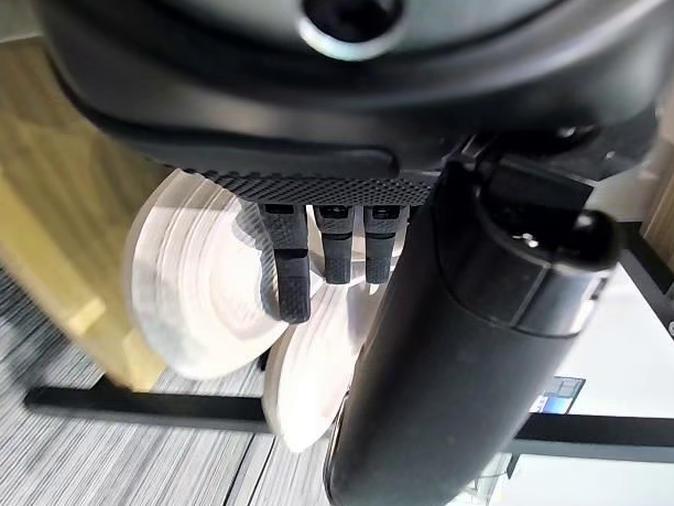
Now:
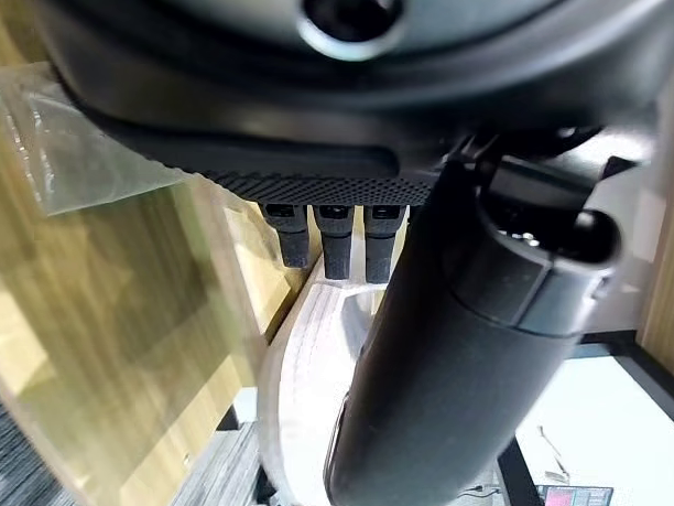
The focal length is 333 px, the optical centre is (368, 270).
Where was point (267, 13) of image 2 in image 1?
on the gripper
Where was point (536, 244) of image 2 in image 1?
on the gripper
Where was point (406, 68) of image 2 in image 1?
on the gripper
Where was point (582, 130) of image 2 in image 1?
on the gripper
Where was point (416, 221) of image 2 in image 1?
on the gripper
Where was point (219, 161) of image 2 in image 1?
on the gripper
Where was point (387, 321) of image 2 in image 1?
on the gripper
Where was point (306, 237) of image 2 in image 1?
on the gripper
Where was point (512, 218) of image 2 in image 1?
on the gripper
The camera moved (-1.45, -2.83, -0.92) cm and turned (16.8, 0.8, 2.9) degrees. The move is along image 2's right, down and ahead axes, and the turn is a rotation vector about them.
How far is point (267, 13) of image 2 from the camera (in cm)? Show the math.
Match in image 1: it moves with the camera, so can't triangulate
Depth by eye ≈ 4.0 cm
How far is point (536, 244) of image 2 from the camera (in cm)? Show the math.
Match in image 1: it moves with the camera, so can't triangulate
Depth by eye ≈ 5.0 cm
